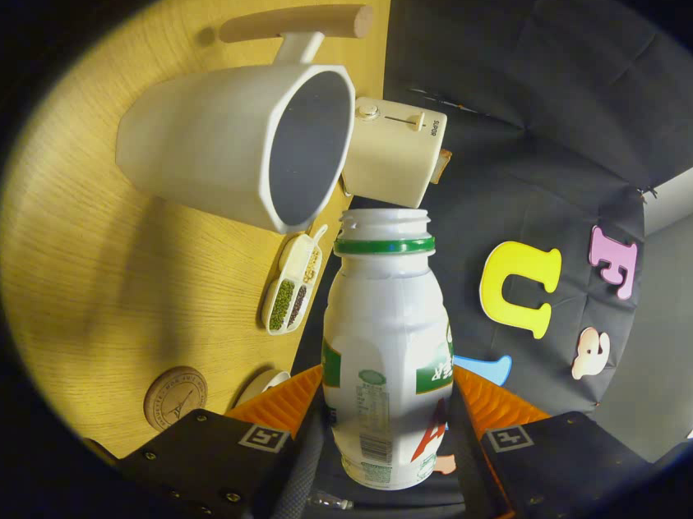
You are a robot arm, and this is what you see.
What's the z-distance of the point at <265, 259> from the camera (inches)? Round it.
13
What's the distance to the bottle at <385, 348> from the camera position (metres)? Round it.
0.09
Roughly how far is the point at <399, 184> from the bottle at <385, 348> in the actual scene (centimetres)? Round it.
39
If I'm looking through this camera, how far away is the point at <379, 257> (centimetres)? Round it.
9
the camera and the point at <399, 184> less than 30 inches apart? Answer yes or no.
yes
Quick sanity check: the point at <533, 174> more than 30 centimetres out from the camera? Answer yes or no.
yes
